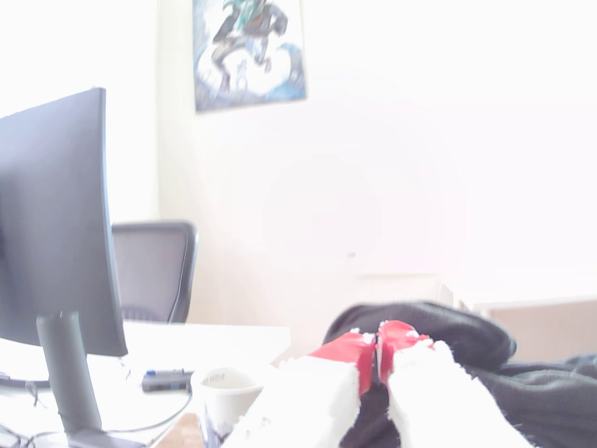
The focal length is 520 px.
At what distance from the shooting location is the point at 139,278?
92.1cm

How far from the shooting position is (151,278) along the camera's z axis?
0.92 m

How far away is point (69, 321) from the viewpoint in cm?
49.7

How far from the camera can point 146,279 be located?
91.8cm

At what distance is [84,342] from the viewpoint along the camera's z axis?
558 millimetres

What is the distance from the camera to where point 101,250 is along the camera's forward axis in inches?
20.95

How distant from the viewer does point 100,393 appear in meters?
0.62

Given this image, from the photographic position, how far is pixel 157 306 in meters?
0.91
